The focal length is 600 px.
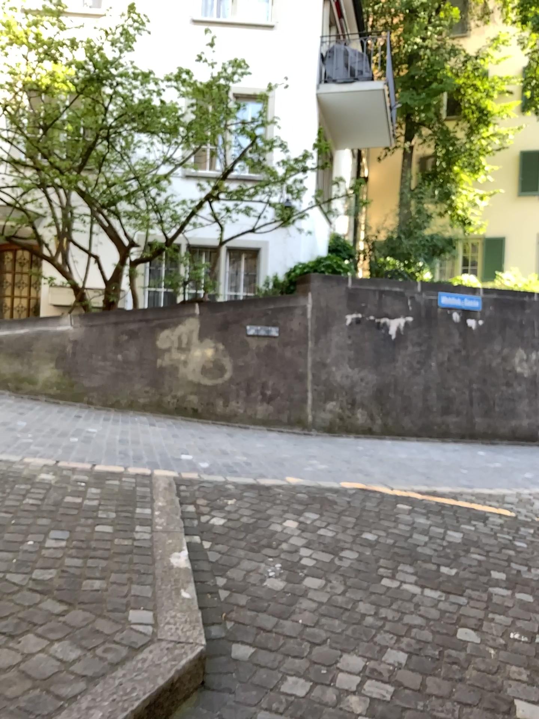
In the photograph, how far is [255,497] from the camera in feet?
12.4

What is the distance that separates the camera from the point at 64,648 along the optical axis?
6.08 feet

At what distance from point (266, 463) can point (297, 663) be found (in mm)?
2781

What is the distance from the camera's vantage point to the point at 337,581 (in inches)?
108

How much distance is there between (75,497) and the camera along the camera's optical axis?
3.23 metres

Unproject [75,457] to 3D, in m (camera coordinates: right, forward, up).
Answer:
(-1.39, 4.29, -0.71)

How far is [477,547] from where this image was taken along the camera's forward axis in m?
3.23

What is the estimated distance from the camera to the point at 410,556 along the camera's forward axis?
3.07 m

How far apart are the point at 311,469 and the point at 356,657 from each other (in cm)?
269

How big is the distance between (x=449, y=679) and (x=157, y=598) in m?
1.07

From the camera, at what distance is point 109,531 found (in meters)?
2.82

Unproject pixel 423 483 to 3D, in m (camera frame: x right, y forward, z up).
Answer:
(1.22, 4.80, -1.00)

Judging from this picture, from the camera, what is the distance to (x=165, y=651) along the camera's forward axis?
1.92 metres

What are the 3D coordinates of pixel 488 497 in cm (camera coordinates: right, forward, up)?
(163, 453, -105)

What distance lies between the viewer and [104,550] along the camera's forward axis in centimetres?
260

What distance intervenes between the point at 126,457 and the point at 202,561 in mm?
1825
